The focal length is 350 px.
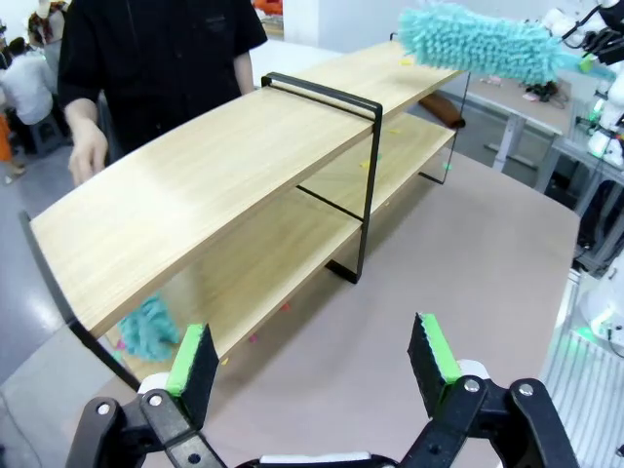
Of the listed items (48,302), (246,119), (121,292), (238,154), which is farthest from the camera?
(48,302)

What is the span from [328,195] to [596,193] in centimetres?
217.9

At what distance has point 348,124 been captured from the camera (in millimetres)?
417

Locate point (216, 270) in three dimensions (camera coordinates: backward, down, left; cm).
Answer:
(-49.6, 4.5, 13.6)

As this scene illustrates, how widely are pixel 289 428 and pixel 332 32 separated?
2.154 m

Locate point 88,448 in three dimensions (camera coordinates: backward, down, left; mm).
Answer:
(-68, 55, 59)

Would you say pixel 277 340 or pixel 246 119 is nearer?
pixel 246 119

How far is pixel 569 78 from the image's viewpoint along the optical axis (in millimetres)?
2094

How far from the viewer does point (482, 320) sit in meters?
0.609

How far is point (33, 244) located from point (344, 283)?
53.4 centimetres

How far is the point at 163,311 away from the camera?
412 millimetres

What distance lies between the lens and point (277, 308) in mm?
462

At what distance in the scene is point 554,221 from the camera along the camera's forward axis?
0.792 m

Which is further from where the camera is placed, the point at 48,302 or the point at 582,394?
the point at 48,302

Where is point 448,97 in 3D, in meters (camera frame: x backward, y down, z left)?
(-2.871, -1.279, -1.234)

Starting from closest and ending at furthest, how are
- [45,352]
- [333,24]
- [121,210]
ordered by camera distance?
[121,210]
[45,352]
[333,24]

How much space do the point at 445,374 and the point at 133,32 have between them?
2.731 ft

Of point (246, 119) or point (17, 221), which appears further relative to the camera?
point (17, 221)

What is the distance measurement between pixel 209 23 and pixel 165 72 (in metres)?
0.159

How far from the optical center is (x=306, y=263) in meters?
0.504

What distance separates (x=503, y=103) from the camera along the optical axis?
1.490 metres

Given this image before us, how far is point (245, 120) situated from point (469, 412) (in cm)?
41.9

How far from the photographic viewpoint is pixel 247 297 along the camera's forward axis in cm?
46.5
